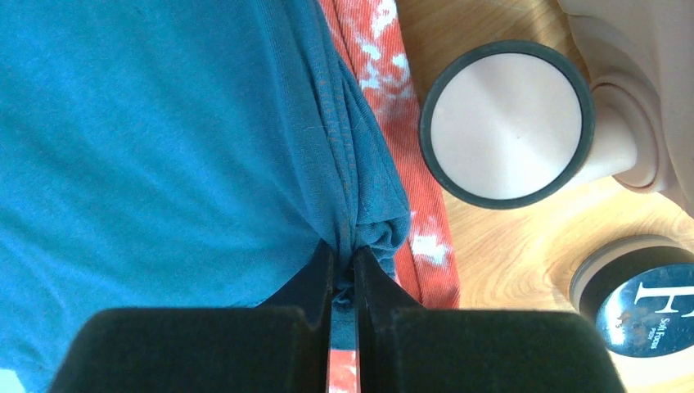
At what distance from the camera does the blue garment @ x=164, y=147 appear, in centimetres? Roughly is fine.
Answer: 13 centimetres
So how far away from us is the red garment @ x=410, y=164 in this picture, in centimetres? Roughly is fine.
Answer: 15 centimetres
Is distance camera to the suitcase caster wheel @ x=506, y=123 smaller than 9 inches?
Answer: yes
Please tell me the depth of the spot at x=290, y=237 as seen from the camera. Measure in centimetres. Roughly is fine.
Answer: 14 centimetres
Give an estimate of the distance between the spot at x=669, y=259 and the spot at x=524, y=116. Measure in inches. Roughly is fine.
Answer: 5 inches
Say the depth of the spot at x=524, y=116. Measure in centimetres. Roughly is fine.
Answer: 11 centimetres
